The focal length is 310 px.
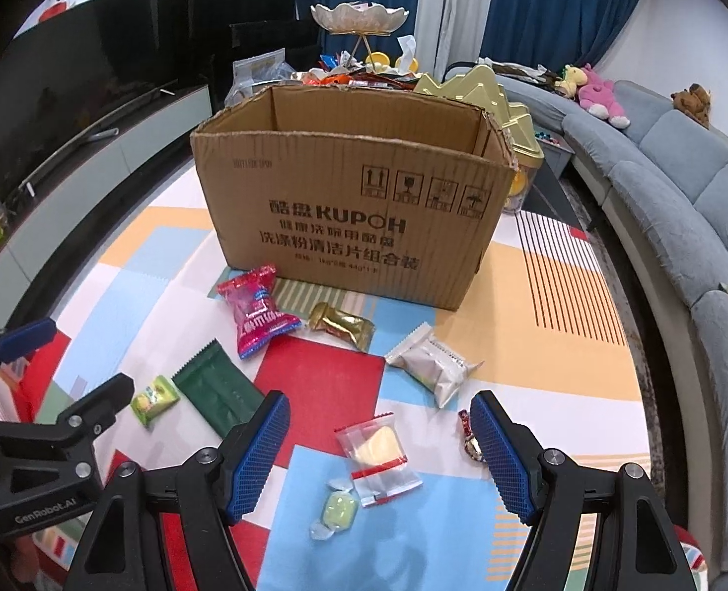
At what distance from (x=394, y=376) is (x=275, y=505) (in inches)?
5.28

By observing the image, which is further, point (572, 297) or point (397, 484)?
point (572, 297)

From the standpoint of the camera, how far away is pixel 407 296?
0.273 metres

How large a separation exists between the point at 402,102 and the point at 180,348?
1.043ft

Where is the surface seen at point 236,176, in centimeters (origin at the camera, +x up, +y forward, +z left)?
(9.0, 20.4, 9.7)

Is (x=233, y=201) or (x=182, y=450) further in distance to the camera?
(x=233, y=201)

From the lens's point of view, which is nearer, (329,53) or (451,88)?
(451,88)

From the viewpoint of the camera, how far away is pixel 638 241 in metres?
0.726

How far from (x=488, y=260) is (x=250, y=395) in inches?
11.05

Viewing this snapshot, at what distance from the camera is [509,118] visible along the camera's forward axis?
315 mm

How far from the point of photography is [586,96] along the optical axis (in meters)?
1.411

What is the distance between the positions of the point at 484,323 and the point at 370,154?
18.5 cm

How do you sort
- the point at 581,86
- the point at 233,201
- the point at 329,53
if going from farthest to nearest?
1. the point at 329,53
2. the point at 581,86
3. the point at 233,201

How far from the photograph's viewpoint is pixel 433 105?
0.260 m

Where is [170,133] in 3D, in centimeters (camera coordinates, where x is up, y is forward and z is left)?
(81.7, 114.2, 97.3)

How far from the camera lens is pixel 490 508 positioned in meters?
0.165

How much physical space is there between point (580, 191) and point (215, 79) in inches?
85.76

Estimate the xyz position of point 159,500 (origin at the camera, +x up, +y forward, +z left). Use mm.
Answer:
(-57, 58, 60)

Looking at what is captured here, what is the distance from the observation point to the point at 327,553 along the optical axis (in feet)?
0.476

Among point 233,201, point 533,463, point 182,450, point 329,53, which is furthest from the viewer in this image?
point 329,53

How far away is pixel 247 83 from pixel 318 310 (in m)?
0.494

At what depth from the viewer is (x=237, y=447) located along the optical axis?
80 mm

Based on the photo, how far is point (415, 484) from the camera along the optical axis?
0.175 metres
